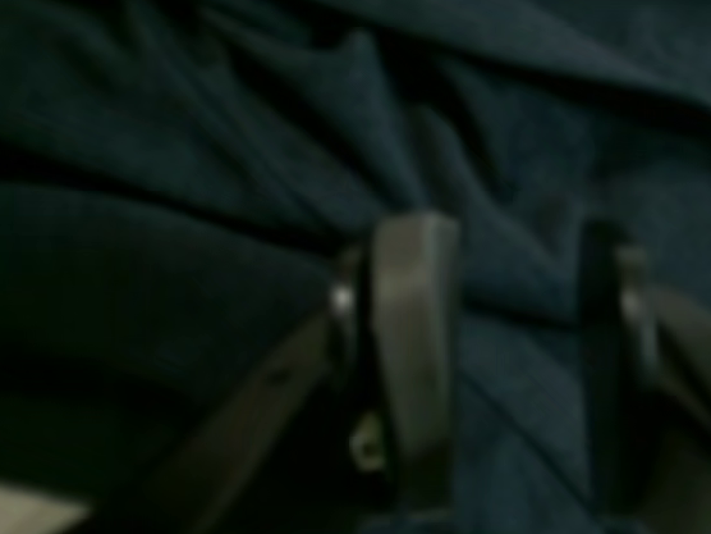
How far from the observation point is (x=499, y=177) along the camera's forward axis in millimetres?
143

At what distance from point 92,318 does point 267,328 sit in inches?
1.31

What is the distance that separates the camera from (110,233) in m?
0.147

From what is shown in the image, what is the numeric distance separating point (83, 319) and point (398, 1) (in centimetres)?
8.8

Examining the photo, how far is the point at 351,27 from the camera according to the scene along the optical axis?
0.502ft

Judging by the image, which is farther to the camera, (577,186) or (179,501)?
(577,186)

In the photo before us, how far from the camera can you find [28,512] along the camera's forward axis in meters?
0.165

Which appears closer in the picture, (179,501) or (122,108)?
(179,501)

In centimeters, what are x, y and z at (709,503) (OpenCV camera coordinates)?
(3.8, 2.6, 6.8)

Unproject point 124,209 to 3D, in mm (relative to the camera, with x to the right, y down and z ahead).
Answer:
(-42, -10, 147)

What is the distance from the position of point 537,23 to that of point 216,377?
0.318 feet

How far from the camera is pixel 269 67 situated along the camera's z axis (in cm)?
15.2

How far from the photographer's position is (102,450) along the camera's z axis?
156 millimetres

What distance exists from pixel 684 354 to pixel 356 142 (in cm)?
8.4

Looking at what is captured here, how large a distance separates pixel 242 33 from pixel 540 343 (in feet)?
0.289

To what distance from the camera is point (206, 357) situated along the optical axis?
0.139 meters

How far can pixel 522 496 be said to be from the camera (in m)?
0.147

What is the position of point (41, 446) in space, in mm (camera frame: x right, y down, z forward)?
(-63, 38, 161)

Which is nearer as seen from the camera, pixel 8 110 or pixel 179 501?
pixel 179 501

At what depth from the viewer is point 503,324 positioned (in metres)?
0.145

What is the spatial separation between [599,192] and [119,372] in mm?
101
